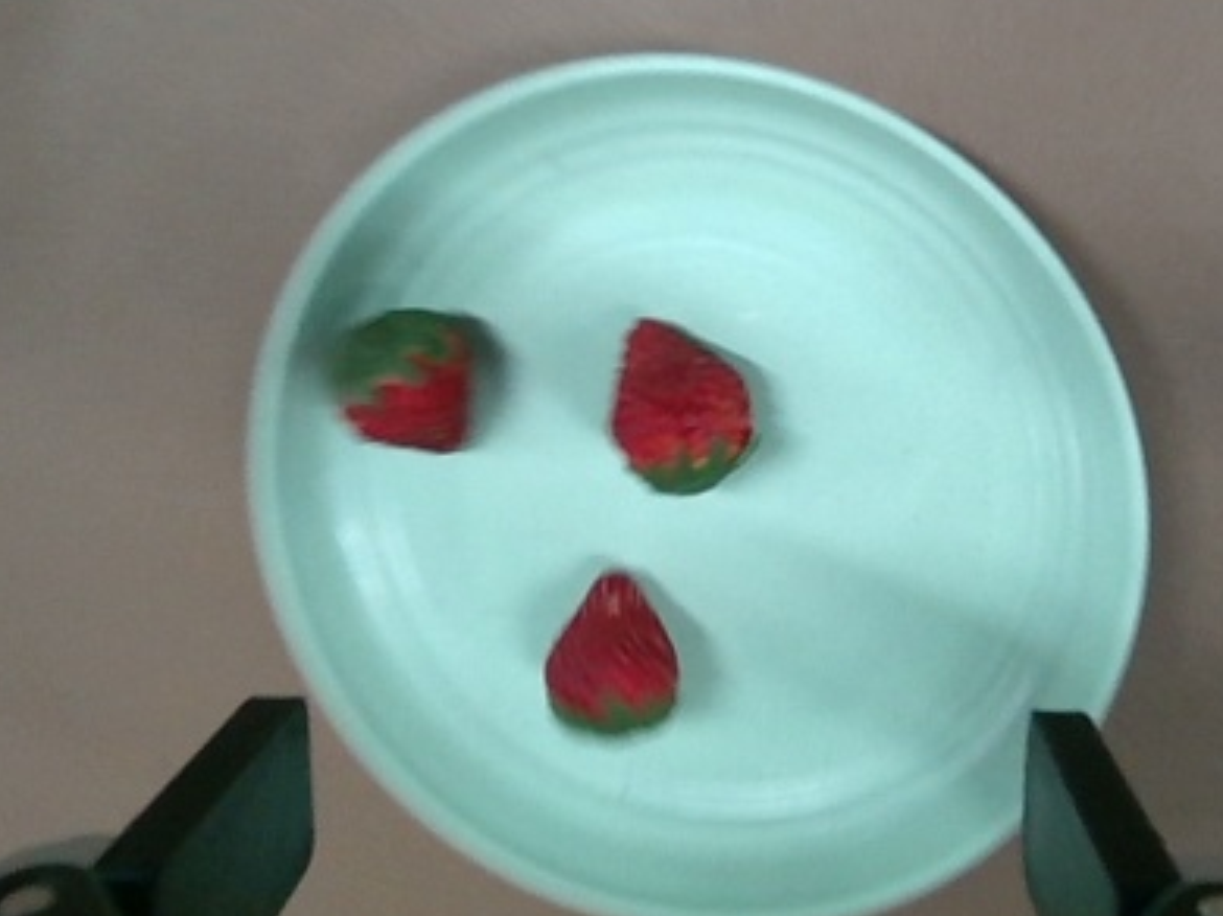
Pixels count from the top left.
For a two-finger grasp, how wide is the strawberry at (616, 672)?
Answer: roughly 3.0 centimetres
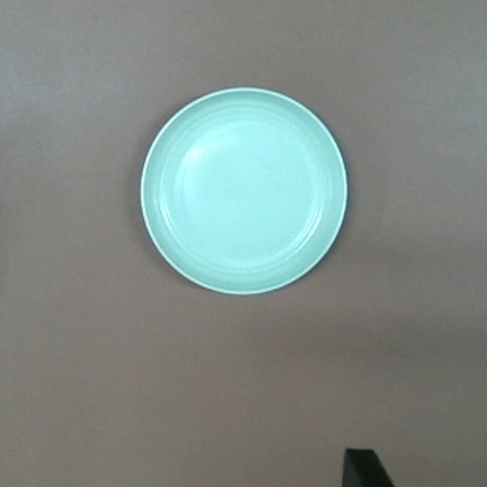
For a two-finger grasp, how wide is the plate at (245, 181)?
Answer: roughly 19.7 centimetres
